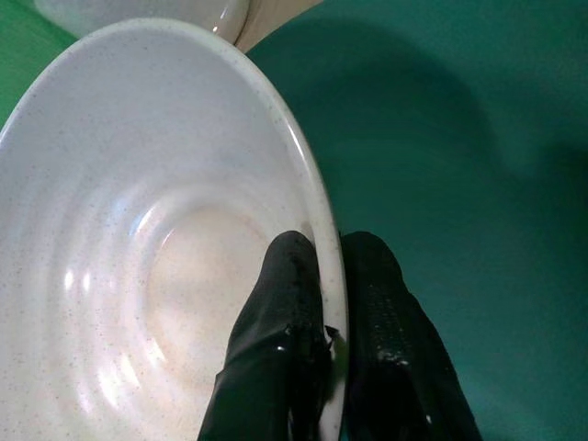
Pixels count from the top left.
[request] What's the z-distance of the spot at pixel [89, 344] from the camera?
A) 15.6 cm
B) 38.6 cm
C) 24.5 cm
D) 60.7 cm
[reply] A) 15.6 cm
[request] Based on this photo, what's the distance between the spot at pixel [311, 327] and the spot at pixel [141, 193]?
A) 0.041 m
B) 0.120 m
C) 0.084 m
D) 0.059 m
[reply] B) 0.120 m
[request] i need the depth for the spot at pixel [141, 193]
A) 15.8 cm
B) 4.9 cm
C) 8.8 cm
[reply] A) 15.8 cm
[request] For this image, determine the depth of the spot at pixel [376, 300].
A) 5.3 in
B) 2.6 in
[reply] B) 2.6 in
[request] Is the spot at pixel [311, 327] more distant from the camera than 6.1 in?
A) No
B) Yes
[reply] A) No
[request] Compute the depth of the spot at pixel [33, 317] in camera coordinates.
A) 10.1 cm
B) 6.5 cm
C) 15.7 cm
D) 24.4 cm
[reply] C) 15.7 cm
